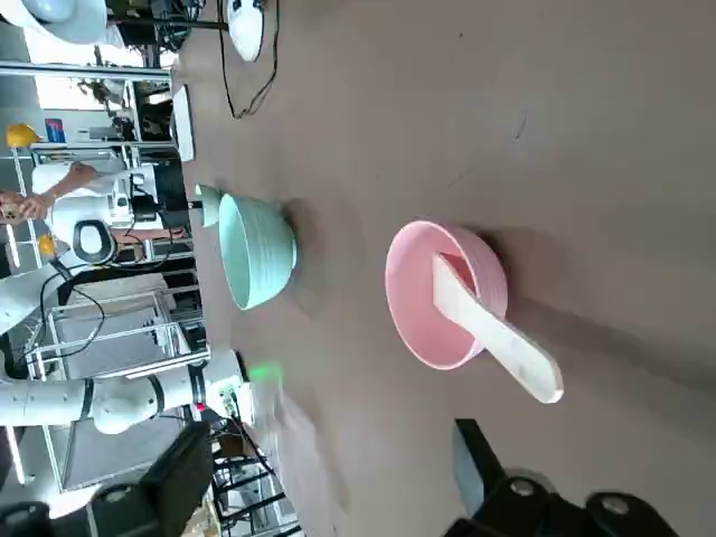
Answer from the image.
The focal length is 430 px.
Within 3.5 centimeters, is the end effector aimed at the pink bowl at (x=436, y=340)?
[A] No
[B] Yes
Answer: [A] No
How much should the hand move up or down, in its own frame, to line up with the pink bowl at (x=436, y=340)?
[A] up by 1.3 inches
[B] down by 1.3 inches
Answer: [B] down by 1.3 inches
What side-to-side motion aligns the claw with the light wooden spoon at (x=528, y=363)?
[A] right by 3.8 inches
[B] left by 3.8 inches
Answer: [A] right by 3.8 inches
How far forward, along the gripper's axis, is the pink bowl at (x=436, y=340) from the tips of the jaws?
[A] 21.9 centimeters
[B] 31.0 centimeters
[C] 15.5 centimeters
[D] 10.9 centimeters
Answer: [A] 21.9 centimeters
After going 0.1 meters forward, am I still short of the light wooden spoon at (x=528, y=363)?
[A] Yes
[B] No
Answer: [B] No
